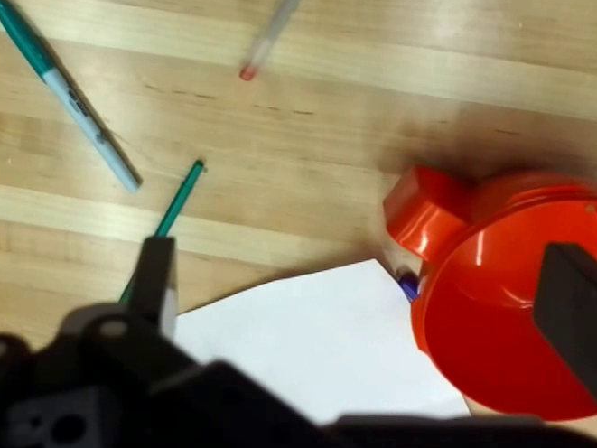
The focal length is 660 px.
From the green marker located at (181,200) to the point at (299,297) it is 105 millimetres.
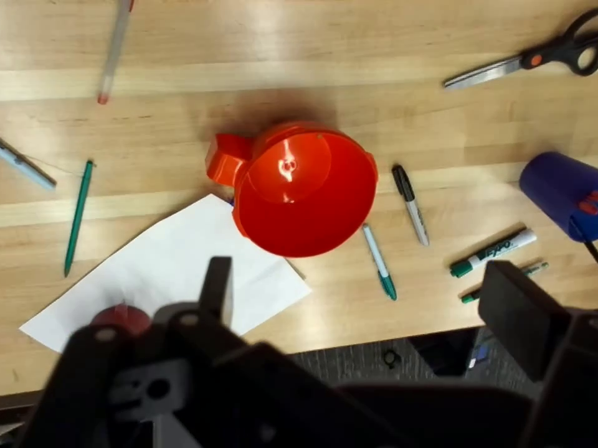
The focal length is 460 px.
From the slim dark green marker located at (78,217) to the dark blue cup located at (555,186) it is 528 millimetres.
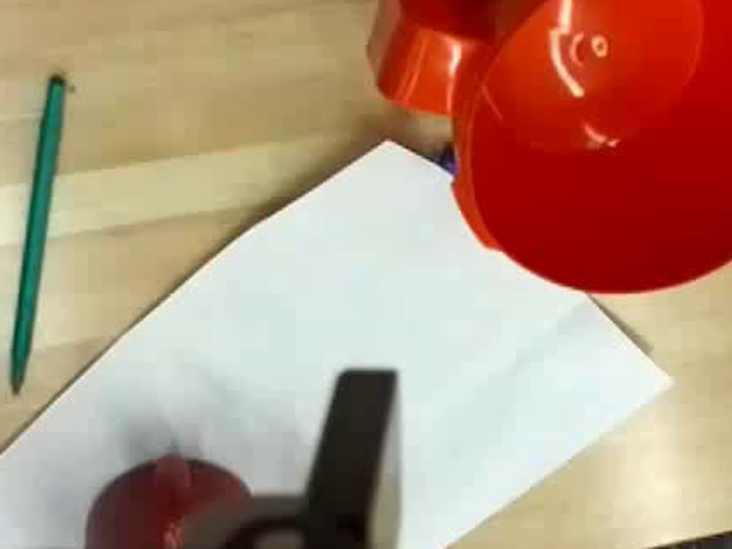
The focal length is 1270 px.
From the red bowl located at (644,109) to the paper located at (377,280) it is 135 millimetres.
